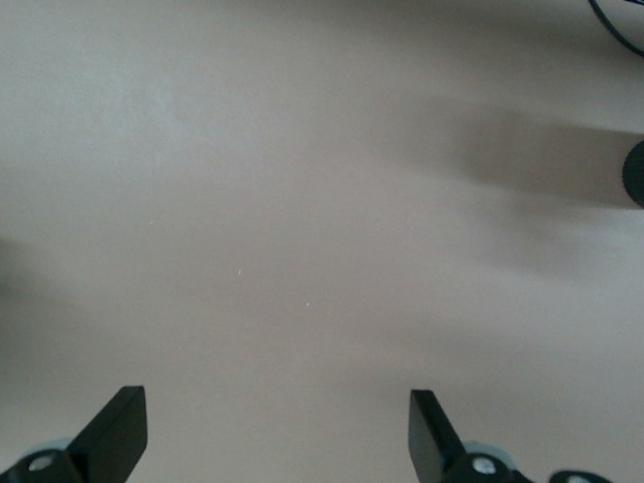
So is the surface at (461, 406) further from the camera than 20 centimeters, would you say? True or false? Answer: true
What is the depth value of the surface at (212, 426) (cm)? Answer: 60.2 centimeters
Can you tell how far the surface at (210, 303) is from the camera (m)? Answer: 0.587 meters
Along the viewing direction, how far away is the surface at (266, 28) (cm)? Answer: 55.7 centimeters
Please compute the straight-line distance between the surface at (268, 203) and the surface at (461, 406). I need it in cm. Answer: 37.2 centimeters
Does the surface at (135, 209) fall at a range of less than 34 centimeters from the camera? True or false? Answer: false
